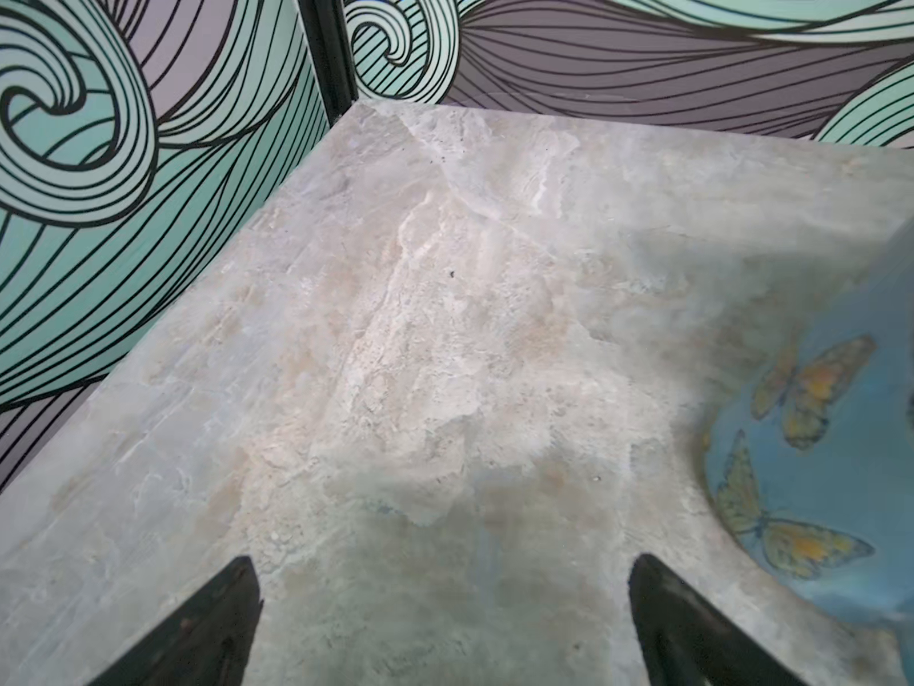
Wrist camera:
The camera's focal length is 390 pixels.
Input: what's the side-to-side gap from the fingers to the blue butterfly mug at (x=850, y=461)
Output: 107mm right
